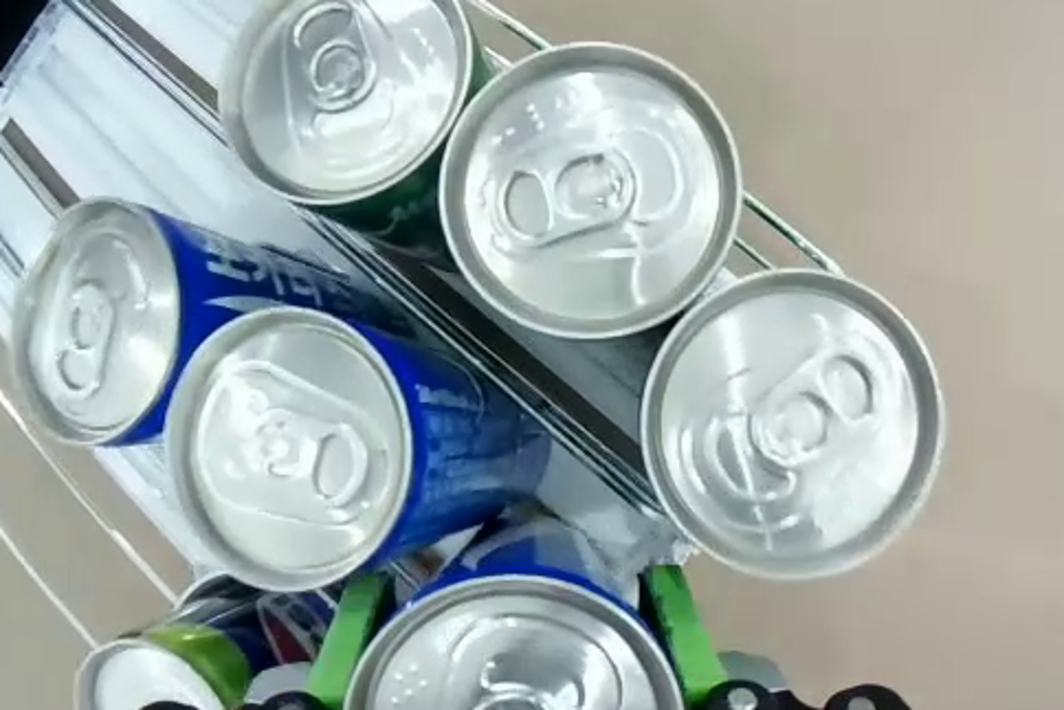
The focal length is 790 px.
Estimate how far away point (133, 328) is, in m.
0.144
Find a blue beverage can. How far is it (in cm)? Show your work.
Location: (333, 442)
Edges: (298, 309), (399, 555)
Size in pixels = √((399 - 298)² + (555 - 309)²) = 266 px
Real size ≈ 4.6 cm
Depth = focal length × real size / size in pixels = 790 × 4.6 / 266 = 13.7 cm
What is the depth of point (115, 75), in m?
0.304
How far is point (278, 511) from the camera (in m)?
0.133
